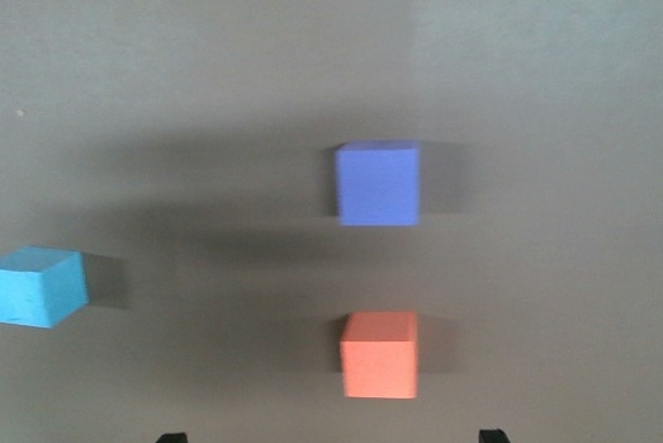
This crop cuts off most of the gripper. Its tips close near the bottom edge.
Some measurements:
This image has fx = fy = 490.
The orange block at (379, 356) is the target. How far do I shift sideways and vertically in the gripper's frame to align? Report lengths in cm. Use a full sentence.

Aligning the claw with the orange block at (379, 356) in the gripper frame takes 2.5 centimeters right and 5.7 centimeters down.

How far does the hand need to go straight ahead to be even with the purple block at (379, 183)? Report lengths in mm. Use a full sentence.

Depth-wise, along the approach, the purple block at (379, 183) lies in front of the fingers by 230 millimeters.

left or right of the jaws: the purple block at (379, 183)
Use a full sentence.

With the gripper as reference, the purple block at (379, 183) sits to the right.

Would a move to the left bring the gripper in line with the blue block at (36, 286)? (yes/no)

Yes

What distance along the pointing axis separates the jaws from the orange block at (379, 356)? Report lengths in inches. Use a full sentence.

Projected onto the approach axis, the distance from the fingertips to the orange block at (379, 356) comes to 10.6 inches.

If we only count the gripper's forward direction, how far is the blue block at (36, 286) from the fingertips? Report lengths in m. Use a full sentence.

The forward distance from the fingertips along the tool axis to the blue block at (36, 286) is 0.300 meters.

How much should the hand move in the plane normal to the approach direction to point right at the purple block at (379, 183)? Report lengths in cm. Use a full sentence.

In the tool frame, pointing the fingers straight at the purple block at (379, 183) calls for a shift of 2.3 centimeters right and 9.4 centimeters up.

